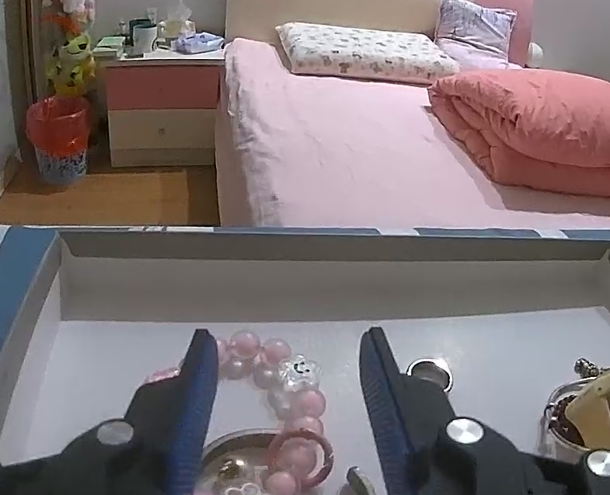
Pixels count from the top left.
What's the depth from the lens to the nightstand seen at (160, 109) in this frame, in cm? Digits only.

170.8

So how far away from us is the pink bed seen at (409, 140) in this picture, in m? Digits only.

1.243

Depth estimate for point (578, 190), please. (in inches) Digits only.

43.6

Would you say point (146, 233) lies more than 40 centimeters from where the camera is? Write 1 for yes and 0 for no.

0

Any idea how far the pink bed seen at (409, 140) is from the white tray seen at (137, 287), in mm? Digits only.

1130

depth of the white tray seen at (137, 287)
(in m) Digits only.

0.216

